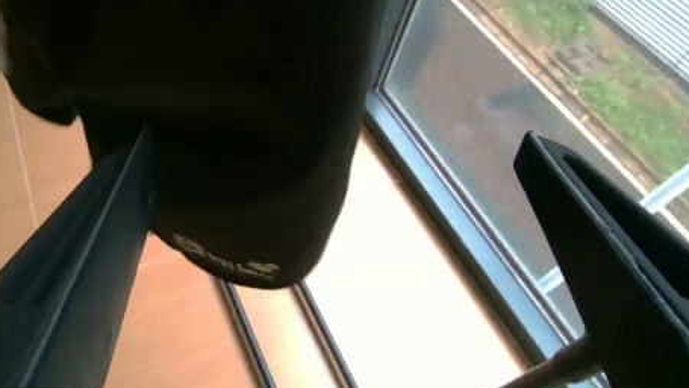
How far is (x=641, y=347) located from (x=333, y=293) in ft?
3.49

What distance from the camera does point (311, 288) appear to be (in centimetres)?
114.9

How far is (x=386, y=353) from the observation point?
1.09 m

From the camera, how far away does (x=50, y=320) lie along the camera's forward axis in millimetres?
85

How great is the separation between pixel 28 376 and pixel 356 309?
108.4 centimetres

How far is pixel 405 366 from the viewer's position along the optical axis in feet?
3.56

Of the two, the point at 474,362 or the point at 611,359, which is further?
the point at 474,362

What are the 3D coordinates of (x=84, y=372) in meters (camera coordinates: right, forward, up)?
(-0.053, 0.097, -0.036)

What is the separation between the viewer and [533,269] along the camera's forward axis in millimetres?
1205

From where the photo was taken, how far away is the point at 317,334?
1.11m

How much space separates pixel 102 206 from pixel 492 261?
46.66 inches

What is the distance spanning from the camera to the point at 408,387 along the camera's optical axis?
1.07 metres

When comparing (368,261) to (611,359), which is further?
(368,261)

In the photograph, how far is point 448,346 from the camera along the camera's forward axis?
3.667 feet

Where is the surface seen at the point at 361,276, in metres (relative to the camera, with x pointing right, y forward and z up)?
(0.039, 1.176, -0.194)

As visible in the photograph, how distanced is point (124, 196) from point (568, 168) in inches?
4.65

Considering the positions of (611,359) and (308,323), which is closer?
(611,359)

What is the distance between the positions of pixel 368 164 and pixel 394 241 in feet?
0.80

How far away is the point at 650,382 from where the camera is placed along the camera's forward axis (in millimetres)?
102

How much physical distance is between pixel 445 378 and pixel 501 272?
286 mm

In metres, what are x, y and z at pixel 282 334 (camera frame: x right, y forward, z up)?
(-0.139, 1.101, -0.312)
